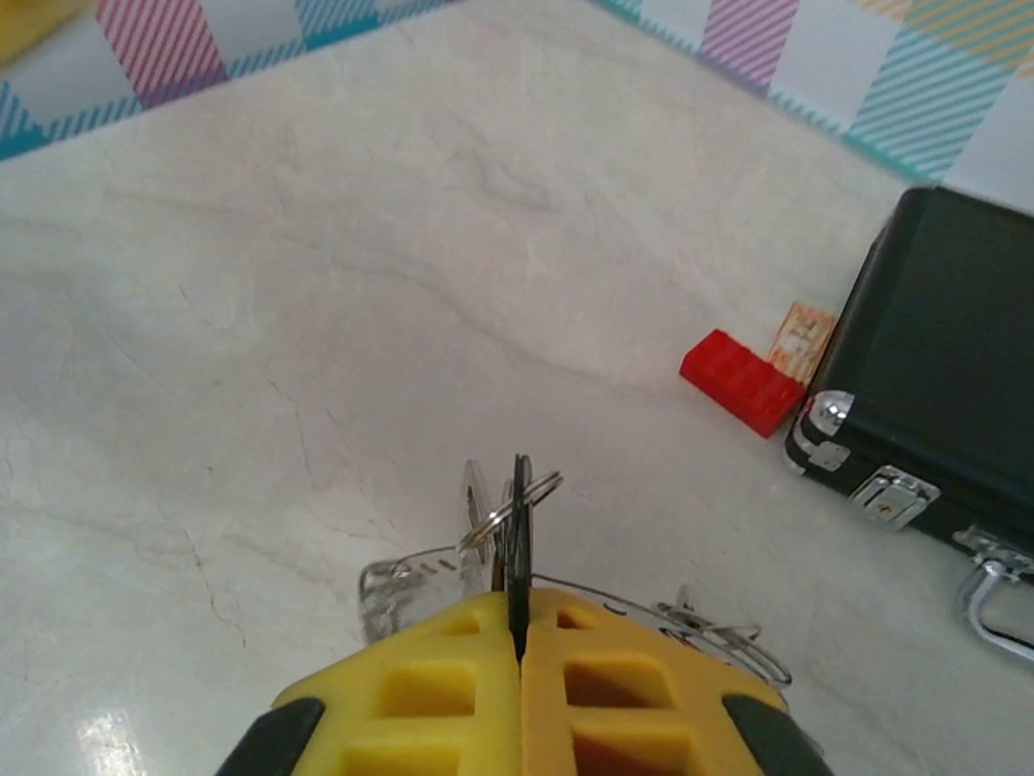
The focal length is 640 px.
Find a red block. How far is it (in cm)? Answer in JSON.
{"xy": [737, 379], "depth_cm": 36.1}
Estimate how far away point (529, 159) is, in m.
0.51
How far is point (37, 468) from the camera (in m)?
0.35
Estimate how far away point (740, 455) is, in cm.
35.5
